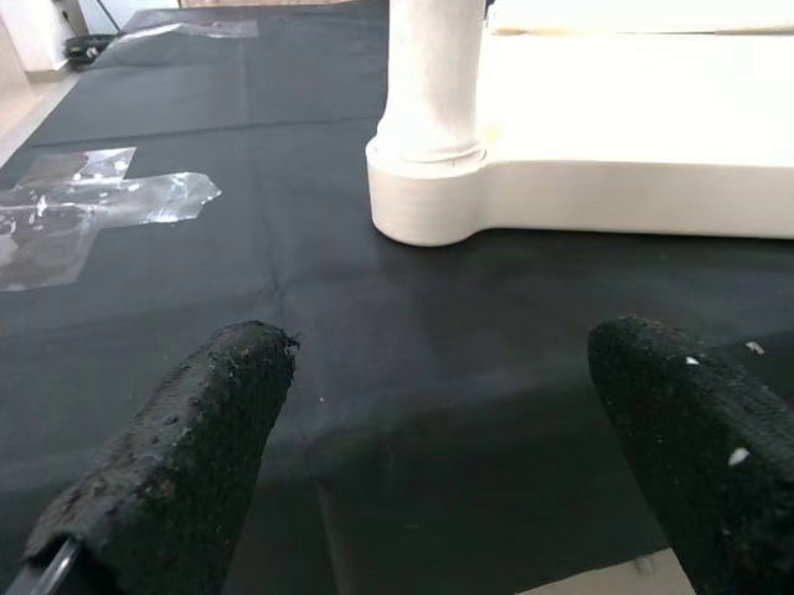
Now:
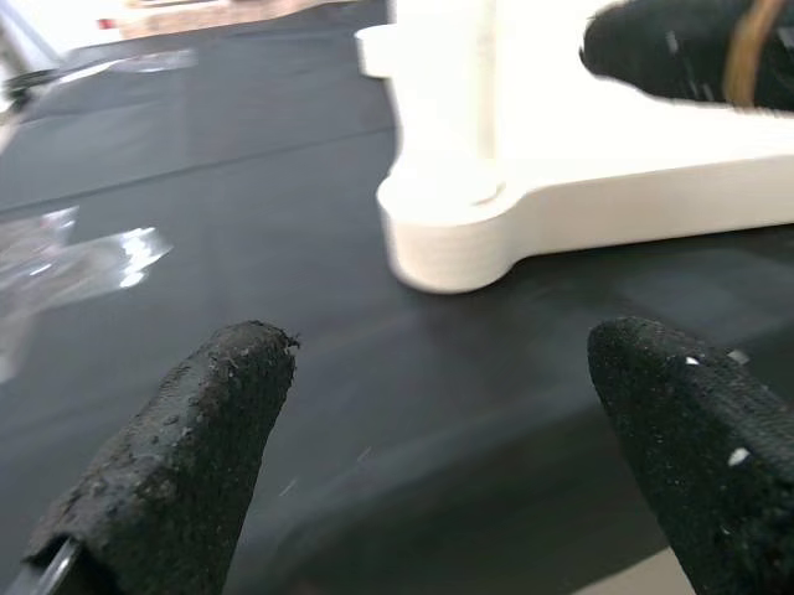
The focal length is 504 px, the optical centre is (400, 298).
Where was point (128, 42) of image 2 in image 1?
[192, 10]
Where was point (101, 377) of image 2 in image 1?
[150, 292]
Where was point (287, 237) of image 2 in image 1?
[333, 195]
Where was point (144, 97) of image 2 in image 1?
[207, 59]
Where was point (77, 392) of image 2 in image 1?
[128, 301]
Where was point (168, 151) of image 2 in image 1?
[226, 109]
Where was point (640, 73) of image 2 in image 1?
moved
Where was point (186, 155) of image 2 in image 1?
[243, 114]
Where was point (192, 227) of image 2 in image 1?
[245, 176]
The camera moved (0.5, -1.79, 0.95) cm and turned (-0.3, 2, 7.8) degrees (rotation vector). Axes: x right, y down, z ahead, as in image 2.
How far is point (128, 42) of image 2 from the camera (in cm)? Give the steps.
Match in image 1: (192, 10)
Lens distortion: small
Without the rotation = (192, 10) rotated by (0.3, -2, -7.8) degrees = (132, 34)
Shift in y = 34 - 42 = -8 px, too small to triangulate
Depth ~ 66.0 cm
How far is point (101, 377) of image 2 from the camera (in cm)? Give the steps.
Match in image 1: (150, 292)
Lens distortion: small
Without the rotation = (150, 292) rotated by (0.3, -2, -7.8) degrees = (129, 325)
Shift in y = 325 - 377 = -52 px
Pixels from centre = 325 - 298 = 27 px
Depth = (focal length * move down - pixels from centre * move ahead) / shift = (504 * (-1.79) - 27 * 0.95) / (-52) = (-902.16 - 25.65) / (-52) = -927.81 / (-52) = 17.8 cm
